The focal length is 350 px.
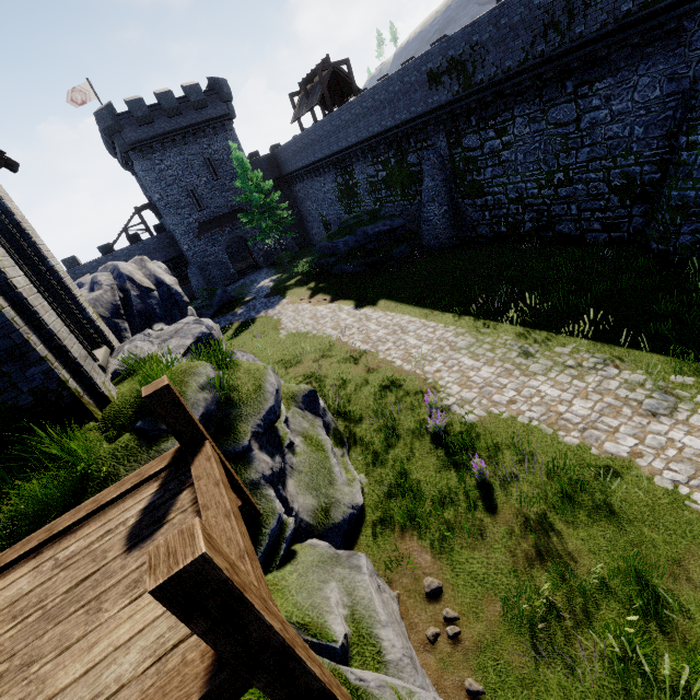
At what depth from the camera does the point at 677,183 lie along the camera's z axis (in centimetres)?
1211

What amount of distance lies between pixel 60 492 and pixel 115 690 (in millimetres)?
3490

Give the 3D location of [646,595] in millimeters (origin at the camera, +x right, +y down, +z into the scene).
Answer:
(4322, 3574, 5094)

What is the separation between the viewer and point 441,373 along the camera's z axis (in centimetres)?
1135

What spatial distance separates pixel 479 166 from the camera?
64.4 feet

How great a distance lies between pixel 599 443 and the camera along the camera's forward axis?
7391 millimetres

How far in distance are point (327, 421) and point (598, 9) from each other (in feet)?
55.6

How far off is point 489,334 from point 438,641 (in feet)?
30.7

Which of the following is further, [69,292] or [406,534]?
[69,292]

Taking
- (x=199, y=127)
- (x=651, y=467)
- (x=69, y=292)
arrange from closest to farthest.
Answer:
(x=651, y=467) → (x=69, y=292) → (x=199, y=127)

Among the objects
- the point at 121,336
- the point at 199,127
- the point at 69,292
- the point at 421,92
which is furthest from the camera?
the point at 199,127

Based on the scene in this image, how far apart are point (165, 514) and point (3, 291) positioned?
16.6ft

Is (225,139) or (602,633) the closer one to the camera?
(602,633)

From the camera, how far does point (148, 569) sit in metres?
2.10

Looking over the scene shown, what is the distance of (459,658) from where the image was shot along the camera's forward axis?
519 centimetres

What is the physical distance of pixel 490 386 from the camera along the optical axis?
32.8ft

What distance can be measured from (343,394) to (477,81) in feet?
54.3

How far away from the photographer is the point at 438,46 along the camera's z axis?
57.6 feet

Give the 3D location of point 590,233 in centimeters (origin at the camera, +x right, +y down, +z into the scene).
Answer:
(1143, -554, 1666)

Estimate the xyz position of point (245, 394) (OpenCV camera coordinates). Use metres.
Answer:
(-2.16, 0.92, 7.25)

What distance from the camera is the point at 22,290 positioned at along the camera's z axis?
6184 millimetres

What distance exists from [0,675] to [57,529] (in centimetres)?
158

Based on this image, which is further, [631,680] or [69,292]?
[69,292]
